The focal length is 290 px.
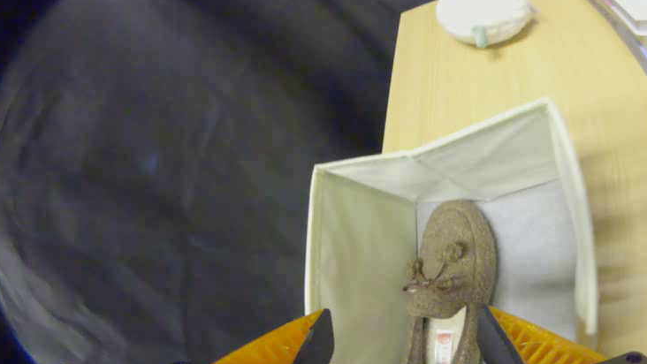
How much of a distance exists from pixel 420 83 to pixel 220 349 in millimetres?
596

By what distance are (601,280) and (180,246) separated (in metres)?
0.513

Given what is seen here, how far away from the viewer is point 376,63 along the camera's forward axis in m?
0.646

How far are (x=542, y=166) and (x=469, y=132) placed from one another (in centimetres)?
9.6

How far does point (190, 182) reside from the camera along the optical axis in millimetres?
390

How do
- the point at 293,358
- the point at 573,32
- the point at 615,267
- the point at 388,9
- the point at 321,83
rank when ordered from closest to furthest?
the point at 293,358 → the point at 615,267 → the point at 573,32 → the point at 321,83 → the point at 388,9

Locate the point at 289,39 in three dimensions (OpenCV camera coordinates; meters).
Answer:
(-0.087, -0.317, 0.505)

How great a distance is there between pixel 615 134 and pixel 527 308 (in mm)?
244

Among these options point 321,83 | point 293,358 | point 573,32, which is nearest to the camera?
point 293,358

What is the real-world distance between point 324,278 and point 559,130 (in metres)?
0.215

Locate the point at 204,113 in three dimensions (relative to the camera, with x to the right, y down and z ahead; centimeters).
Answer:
(-18.5, -11.8, 40.4)

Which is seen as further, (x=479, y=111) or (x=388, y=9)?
(x=388, y=9)

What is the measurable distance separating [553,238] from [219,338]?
1.580ft

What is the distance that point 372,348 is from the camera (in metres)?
0.244

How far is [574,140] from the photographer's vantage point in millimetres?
230

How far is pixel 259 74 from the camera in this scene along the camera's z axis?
1.499 ft

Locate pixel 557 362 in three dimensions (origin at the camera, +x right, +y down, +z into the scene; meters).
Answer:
(0.077, 0.074, 0.057)

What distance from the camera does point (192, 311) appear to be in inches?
14.26

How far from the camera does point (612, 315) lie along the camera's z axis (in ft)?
0.464

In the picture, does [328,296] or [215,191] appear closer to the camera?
[328,296]

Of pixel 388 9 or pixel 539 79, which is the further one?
pixel 388 9

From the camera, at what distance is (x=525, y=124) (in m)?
0.146

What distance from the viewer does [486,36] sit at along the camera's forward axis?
31.6 centimetres
